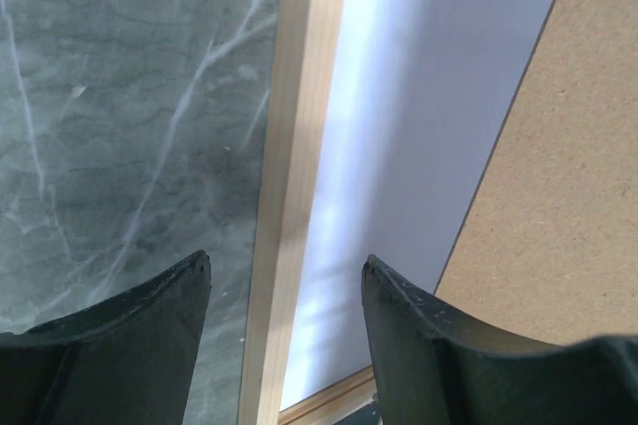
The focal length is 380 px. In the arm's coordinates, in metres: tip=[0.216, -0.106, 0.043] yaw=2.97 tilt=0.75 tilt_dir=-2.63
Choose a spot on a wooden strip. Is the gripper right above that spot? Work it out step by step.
Wooden strip: pixel (308, 17)
Where the gripper would land: (241, 225)
Offset right in the image ≈ 0.019 m
Offset up in the image ≈ 0.084 m
Image right, in the arm's axes = (cos(yaw), sin(yaw)) = (cos(2.97), sin(2.97)) = (-0.985, 0.171)
Image up, in the arm's axes = (-sin(yaw), cos(yaw)) = (-0.171, -0.985)
Move = offset right · image right + offset up · image up = 0.019 · (-0.985, 0.171) + 0.084 · (-0.171, -0.985) = (-0.033, -0.079) m
Target = tip + move = (0.216, -0.106) + (-0.033, -0.079) = (0.183, -0.185) m
Distance to move = √((-0.033)² + (-0.079)²) = 0.086 m
Lined up (within 0.02 m)? 0.086 ≥ 0.02, so no
